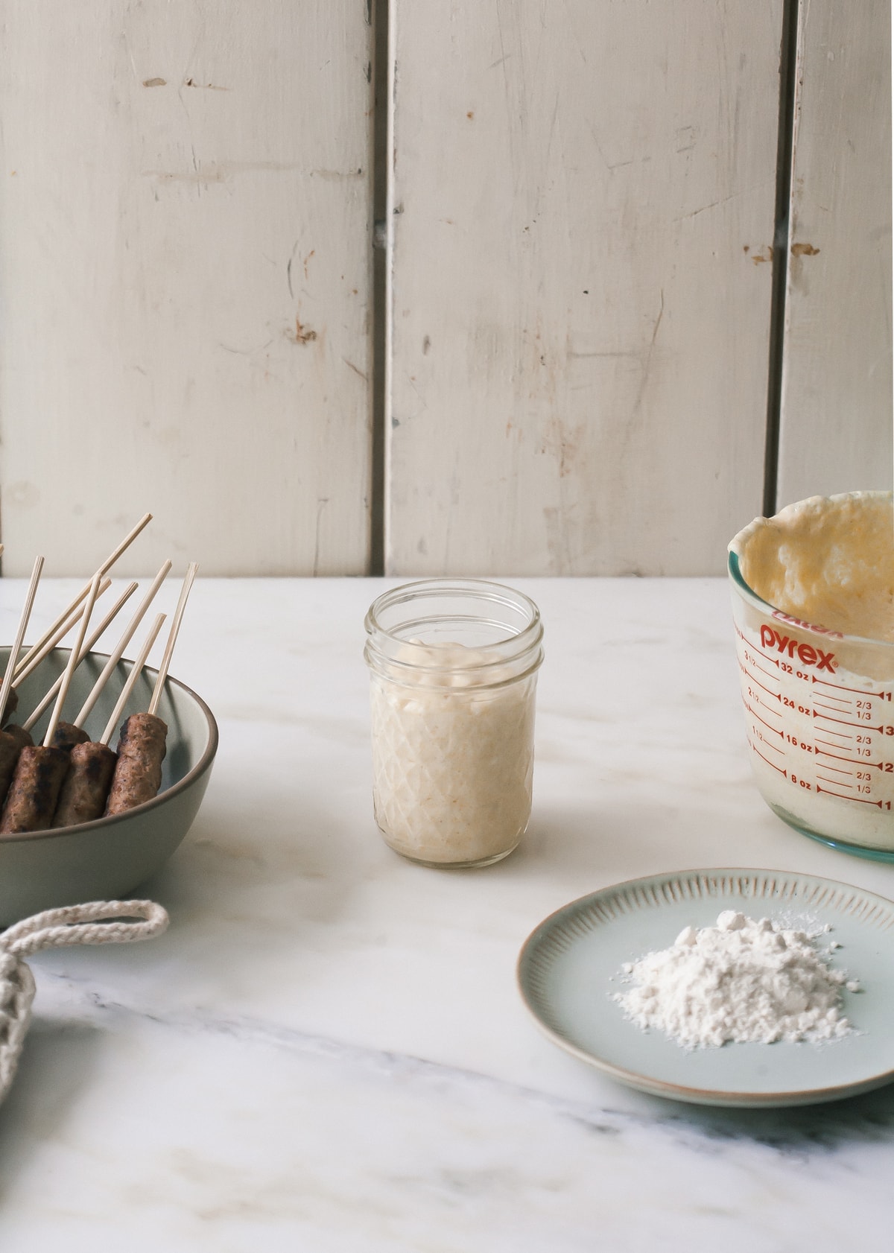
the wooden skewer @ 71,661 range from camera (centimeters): 79.1
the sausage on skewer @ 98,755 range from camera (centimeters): 74.1
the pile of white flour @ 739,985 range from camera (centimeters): 67.9
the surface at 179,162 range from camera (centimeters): 102.9
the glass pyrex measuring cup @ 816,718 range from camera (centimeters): 76.8
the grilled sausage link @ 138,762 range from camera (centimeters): 73.8
